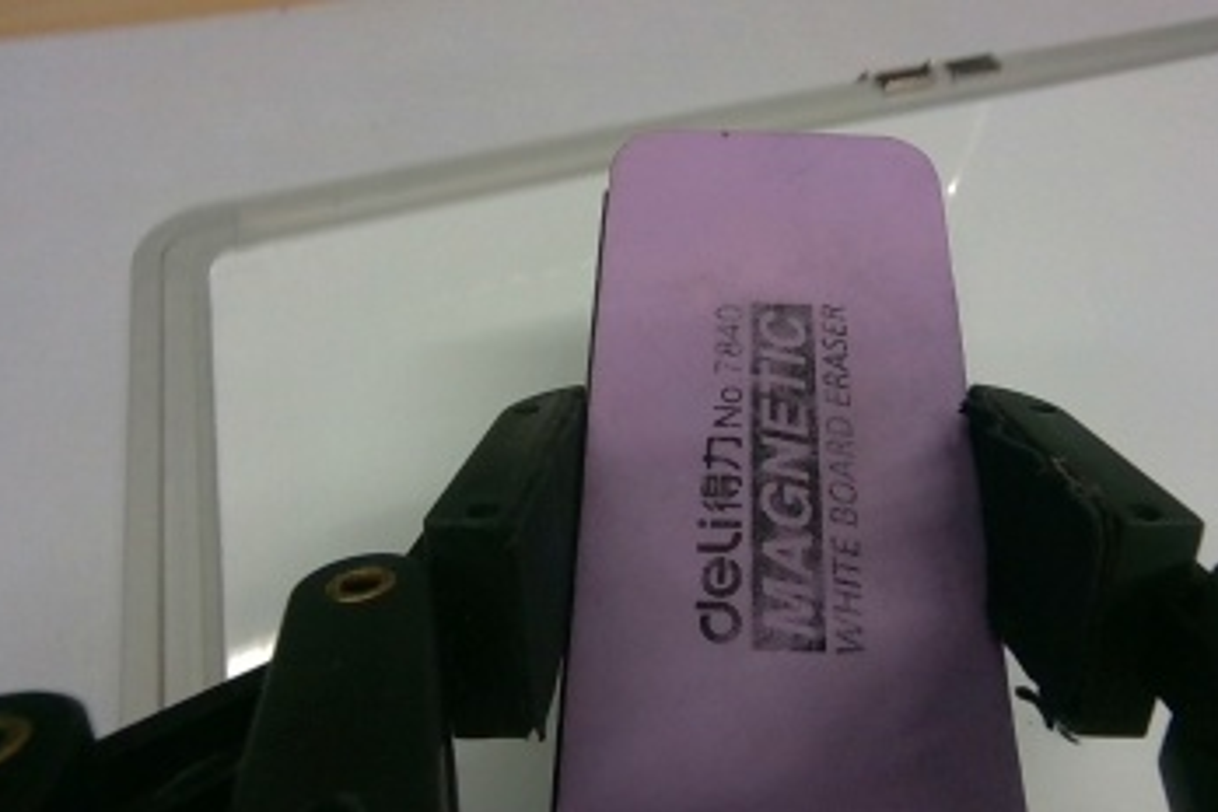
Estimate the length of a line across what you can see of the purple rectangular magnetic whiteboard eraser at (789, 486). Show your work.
Real span ≈ 4.5 cm
Edge pixels: (586, 486), (974, 486)
Span in pixels = 974 - 586 = 388 px
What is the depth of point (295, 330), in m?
0.19
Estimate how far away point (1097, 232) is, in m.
0.22
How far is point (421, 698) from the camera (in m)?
0.05
